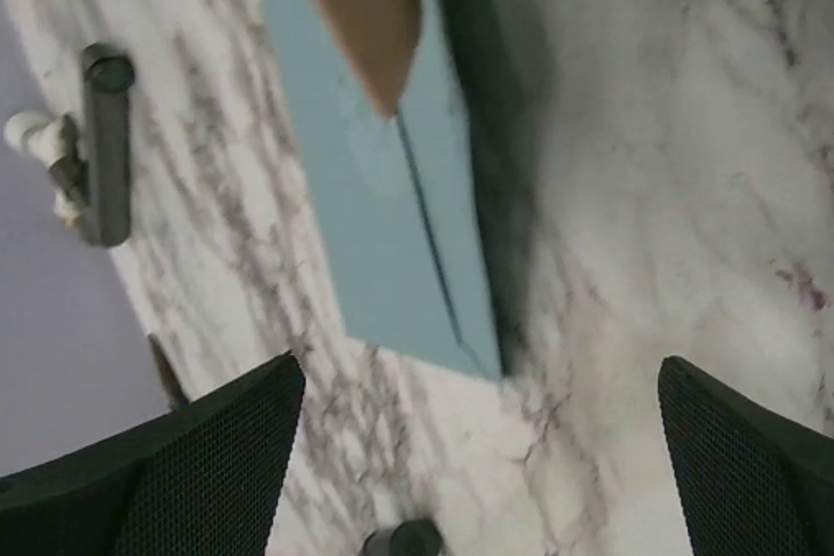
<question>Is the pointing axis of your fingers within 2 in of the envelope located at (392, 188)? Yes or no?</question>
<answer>No.</answer>
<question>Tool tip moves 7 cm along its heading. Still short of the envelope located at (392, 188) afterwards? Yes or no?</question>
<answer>Yes.</answer>
